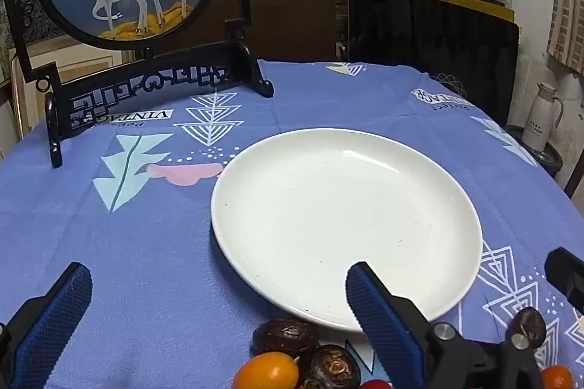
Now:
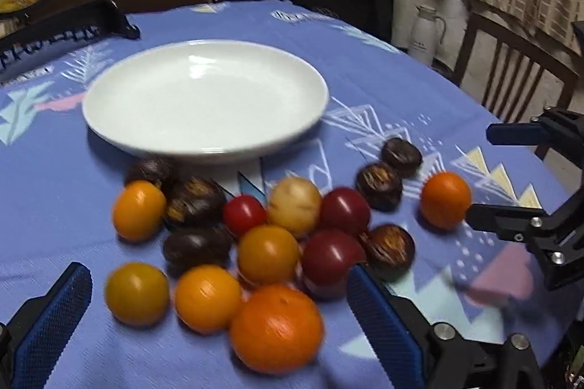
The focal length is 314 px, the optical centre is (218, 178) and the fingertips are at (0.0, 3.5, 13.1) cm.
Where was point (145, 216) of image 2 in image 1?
out of view
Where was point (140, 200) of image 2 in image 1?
[273, 376]
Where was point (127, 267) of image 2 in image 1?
out of view
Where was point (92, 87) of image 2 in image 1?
[221, 169]
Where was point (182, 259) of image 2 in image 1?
out of view
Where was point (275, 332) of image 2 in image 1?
out of view
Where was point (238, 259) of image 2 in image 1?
out of view
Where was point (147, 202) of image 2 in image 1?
[280, 379]
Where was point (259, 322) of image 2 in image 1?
out of view
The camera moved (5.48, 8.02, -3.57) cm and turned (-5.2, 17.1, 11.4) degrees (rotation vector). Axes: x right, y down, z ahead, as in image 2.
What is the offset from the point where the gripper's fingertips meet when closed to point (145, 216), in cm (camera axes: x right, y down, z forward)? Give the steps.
Match in image 1: out of view, so can't triangulate
Depth ≈ 19.7 cm
Right of the camera ≈ -4.7 cm
Down from the camera ≈ 2.5 cm
From the fingertips = (right, down, depth) − fingertips = (-4.7, 2.5, 19.7) − (0.0, 3.5, 13.1) = (-4.7, -1.0, 6.6) cm
Between the fingers? no
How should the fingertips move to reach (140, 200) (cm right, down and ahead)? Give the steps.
Match in image 1: (273, 376)
Lens distortion: too large to triangulate
Depth ≈ 19.8 cm
Right of the camera = (x − centre x) × depth / focal length = (140 − 218) × 19.8 / 314 = -4.9 cm
Down from the camera = (y − centre y) × depth / focal length = (200 − 178) × 19.8 / 314 = 1.4 cm
From the fingertips = (right, down, depth) − fingertips = (-4.9, 1.4, 19.8) − (0.0, 3.5, 13.1) = (-4.9, -2.1, 6.7) cm
Between the fingers? no
